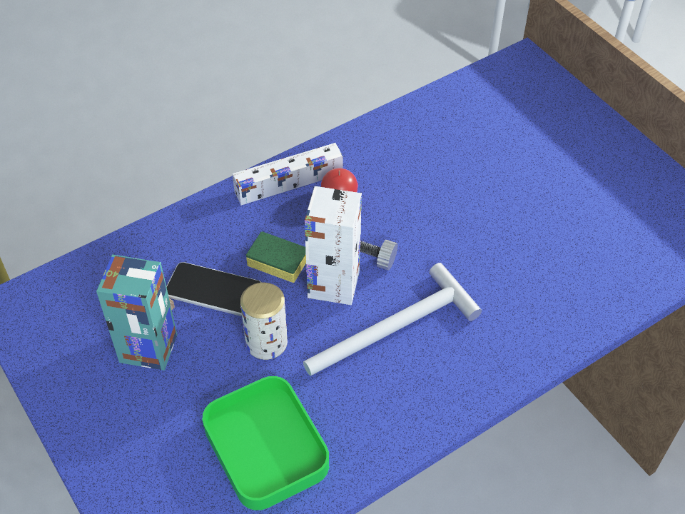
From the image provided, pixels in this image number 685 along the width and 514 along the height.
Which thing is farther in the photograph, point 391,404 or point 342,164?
point 342,164

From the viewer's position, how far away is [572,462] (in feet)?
7.980

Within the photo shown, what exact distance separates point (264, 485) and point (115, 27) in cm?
239.4

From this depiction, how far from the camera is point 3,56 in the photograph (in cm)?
334.4

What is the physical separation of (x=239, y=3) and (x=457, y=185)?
197.4 centimetres

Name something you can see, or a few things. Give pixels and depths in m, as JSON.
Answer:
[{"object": "box", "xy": [138, 311], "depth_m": 1.431}]

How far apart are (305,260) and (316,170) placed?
190mm

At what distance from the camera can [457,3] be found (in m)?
3.529

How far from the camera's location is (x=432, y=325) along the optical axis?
1606mm

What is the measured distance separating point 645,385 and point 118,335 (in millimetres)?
1280

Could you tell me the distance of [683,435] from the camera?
2.479 metres

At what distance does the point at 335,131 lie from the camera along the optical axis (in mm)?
1876

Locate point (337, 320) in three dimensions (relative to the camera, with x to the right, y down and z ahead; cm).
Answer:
(-0.7, 10.3, 161.1)

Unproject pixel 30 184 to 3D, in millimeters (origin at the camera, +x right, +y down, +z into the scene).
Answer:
(-936, -217, 2987)

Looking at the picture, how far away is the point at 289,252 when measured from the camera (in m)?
1.658

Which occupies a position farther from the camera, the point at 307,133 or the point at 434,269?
the point at 307,133

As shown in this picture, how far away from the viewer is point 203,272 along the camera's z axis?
1.660 meters
